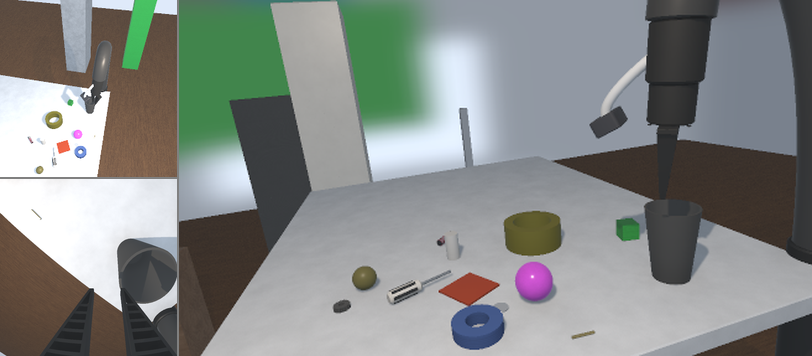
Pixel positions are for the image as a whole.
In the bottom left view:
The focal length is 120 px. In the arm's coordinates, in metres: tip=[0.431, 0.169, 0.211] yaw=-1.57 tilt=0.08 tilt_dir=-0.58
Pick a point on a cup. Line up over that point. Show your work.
Cup: at (145, 270)
Going straight down, the gripper lands at: (103, 247)
Gap right in the image ≈ 0.075 m
Gap up in the image ≈ -0.030 m
Image right, in the arm's axes = (cos(yaw), sin(yaw)) = (cos(-1.57), sin(-1.57)) = (0.001, -1.000)
Image up, in the arm's axes = (-sin(yaw), cos(yaw)) = (1.000, 0.001)
Move = gap right × image right + gap up × image up = 0.075 × (0.001, -1.000) + (-0.030) × (1.000, 0.001) = (-0.030, -0.075) m
Goal = tip + move = (0.431, 0.169) + (-0.030, -0.075) = (0.401, 0.094) m
Distance to move = √((-0.030)² + (-0.075)²) = 0.081 m
Lined up before moving (within 0.02 m)? 0.081 ≥ 0.02, so no
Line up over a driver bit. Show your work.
Driver bit: at (36, 214)
Going straight down, the gripper lands at: (103, 247)
Gap right in the image ≈ -0.131 m
Gap up in the image ≈ 0.079 m
Image right, in the arm's axes = (cos(yaw), sin(yaw)) = (cos(-1.57), sin(-1.57)) = (0.001, -1.000)
Image up, in the arm's axes = (-sin(yaw), cos(yaw)) = (1.000, 0.001)
Move = gap right × image right + gap up × image up = -0.131 × (0.001, -1.000) + 0.079 × (1.000, 0.001) = (0.079, 0.131) m
Goal = tip + move = (0.431, 0.169) + (0.079, 0.131) = (0.510, 0.300) m
Distance to move = √(0.079² + 0.131²) = 0.153 m
Lined up before moving (within 0.02 m)? 0.153 ≥ 0.02, so no
